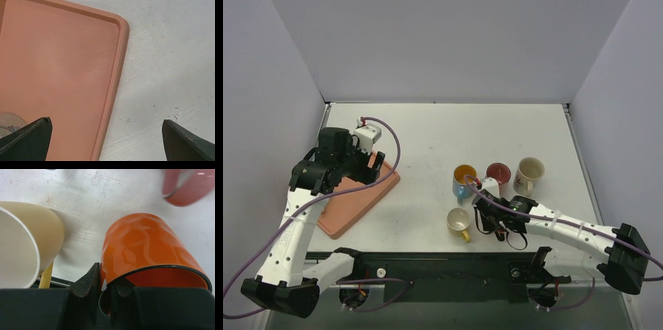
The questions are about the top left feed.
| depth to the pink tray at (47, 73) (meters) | 0.389 |
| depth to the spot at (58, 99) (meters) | 0.388 |
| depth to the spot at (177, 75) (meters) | 0.373 |
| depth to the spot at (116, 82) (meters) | 0.371 |
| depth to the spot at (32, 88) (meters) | 0.393 |
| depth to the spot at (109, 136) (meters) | 0.391 |
